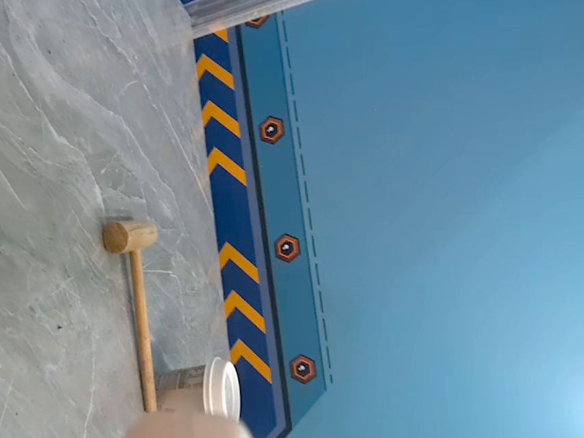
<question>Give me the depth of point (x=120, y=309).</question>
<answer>approximately 41.0 centimeters</answer>
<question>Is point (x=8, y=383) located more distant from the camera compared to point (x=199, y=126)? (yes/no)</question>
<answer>no</answer>
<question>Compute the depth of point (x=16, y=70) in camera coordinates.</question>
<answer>approximately 30.7 centimeters</answer>
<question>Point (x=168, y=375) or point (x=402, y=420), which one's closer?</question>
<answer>point (x=168, y=375)</answer>
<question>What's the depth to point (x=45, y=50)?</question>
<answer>approximately 34.9 centimeters</answer>
